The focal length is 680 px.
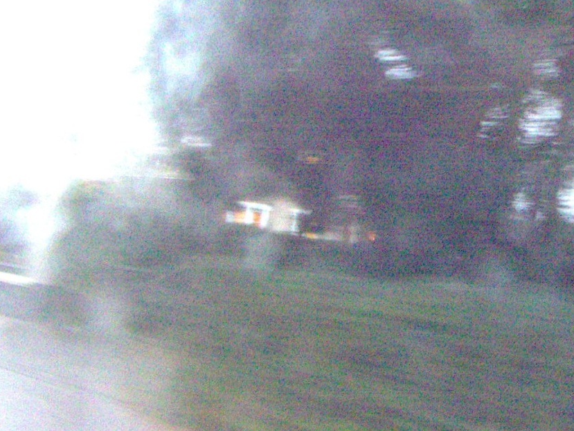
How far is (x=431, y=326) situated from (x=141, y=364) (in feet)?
17.5

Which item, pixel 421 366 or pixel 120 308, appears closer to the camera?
pixel 421 366

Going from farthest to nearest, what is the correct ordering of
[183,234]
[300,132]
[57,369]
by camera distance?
[183,234] > [300,132] > [57,369]

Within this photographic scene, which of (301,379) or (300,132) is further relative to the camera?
(300,132)

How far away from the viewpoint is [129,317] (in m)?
11.6

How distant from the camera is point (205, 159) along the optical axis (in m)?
9.35

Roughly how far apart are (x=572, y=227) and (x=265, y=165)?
13.6ft

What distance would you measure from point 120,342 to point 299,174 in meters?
3.40

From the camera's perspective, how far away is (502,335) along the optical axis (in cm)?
374

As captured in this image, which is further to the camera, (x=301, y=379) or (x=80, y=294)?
(x=80, y=294)

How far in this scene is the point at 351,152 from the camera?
1087cm

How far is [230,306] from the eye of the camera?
5.25 meters

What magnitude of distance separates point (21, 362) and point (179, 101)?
378cm

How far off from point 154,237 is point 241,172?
3649 mm

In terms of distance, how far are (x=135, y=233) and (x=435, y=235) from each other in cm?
757

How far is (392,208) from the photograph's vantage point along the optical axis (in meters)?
5.82

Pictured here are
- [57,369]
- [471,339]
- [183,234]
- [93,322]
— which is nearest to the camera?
[471,339]

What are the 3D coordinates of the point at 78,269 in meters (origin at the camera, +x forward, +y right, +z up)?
(11.10, -3.08, -0.82)

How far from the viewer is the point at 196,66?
478 cm

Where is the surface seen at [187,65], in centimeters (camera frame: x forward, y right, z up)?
(472, -61, 92)

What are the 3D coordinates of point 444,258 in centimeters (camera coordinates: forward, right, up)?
(510, 120, -31)

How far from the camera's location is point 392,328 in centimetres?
425

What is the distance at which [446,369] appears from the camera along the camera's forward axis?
152 inches
